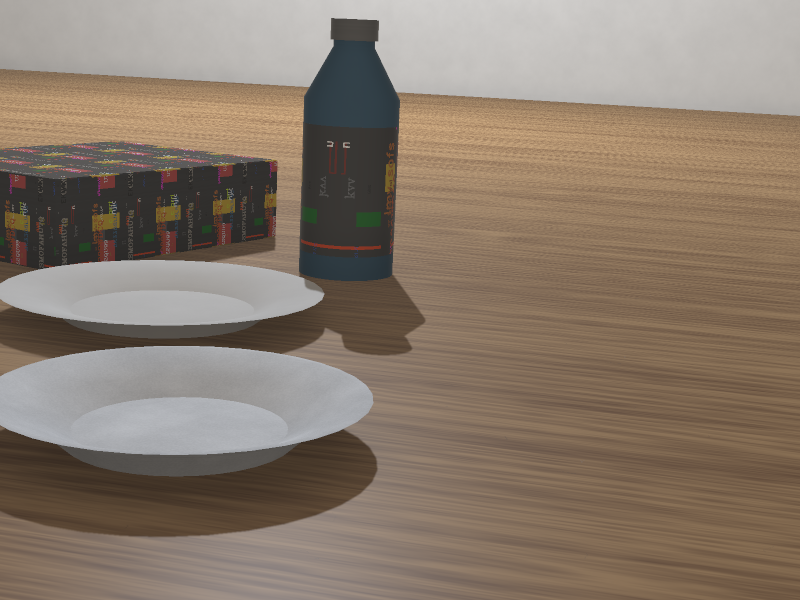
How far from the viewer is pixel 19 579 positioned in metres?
0.361

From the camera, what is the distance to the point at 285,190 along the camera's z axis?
4.070 ft

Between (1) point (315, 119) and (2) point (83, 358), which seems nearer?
(2) point (83, 358)

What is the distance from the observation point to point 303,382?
1.728ft

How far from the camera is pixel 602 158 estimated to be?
173.2 cm

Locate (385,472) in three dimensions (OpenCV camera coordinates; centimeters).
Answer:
(-0.5, 6.2, 46.3)

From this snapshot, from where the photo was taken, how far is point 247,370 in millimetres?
542

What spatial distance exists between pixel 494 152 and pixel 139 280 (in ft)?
3.476

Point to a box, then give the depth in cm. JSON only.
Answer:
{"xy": [128, 202], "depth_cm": 83.4}

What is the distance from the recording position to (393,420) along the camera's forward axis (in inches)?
20.67

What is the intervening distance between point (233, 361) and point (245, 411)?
0.040 metres

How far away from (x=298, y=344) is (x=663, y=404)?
0.184 m

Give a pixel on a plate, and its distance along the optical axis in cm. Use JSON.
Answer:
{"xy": [179, 407], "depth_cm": 51.5}

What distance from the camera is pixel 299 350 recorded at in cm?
63.1

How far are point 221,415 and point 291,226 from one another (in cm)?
52.3

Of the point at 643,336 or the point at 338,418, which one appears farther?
the point at 643,336

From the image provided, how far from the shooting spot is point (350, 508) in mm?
427

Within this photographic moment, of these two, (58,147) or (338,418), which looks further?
(58,147)

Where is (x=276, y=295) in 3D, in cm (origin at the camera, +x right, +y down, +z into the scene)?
(-6.8, -0.2, 70.8)
